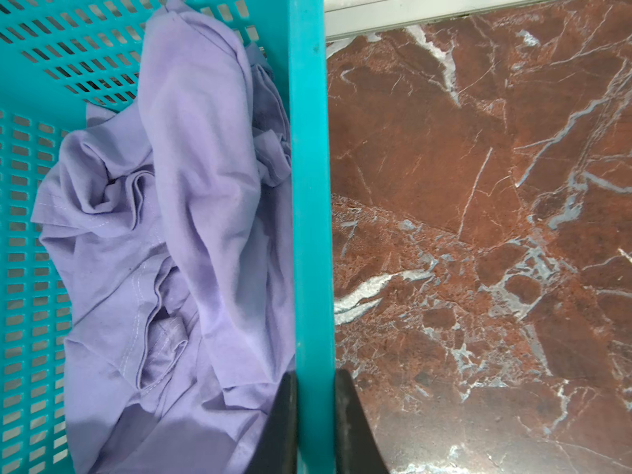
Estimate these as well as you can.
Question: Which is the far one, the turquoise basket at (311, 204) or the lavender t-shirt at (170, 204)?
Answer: The lavender t-shirt is the farther one.

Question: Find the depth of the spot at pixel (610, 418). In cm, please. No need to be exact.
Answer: Estimated at 16 cm.

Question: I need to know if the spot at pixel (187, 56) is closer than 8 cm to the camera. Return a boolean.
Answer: false

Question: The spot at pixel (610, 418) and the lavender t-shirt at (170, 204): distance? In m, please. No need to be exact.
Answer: Roughly 0.28 m.

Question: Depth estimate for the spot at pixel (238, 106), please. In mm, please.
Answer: Roughly 133 mm.

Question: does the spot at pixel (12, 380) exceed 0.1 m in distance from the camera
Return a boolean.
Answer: true

